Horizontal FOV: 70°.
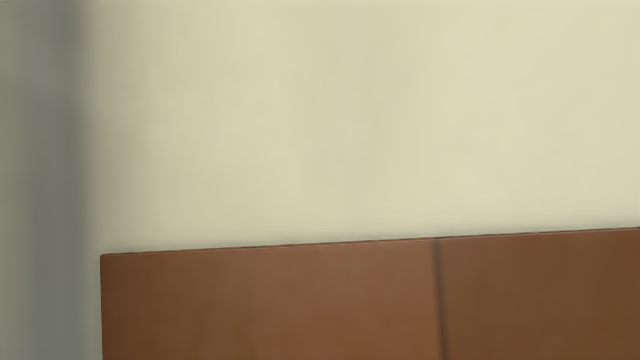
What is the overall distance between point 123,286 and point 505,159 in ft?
1.04

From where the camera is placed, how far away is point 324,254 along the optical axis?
0.35 meters

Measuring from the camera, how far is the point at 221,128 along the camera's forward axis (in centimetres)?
37.5

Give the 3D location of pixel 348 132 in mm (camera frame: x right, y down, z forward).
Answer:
(23, -38, 361)

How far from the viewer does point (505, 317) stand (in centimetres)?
33.0

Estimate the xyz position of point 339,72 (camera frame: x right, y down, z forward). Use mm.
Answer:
(16, -86, 365)

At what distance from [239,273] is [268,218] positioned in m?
0.05

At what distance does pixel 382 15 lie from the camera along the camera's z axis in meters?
0.36

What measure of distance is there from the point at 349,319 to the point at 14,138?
0.33 m

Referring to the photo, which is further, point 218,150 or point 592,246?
point 218,150

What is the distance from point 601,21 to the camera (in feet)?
1.12

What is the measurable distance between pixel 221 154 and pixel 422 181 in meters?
0.16

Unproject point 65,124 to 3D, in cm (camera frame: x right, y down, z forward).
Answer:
(-21.9, -4.8, 39.2)

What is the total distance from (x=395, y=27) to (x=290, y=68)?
90 millimetres

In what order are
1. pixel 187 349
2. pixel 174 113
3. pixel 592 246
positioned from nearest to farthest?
pixel 592 246
pixel 187 349
pixel 174 113

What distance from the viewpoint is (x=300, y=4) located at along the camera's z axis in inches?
14.66

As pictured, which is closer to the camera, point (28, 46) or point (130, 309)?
point (130, 309)

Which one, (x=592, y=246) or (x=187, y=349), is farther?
(x=187, y=349)

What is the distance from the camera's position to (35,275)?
1.273 ft

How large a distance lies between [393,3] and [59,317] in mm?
378

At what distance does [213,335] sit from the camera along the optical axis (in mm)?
356

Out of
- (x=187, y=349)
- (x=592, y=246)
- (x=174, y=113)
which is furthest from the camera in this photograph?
(x=174, y=113)

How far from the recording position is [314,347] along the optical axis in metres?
0.34
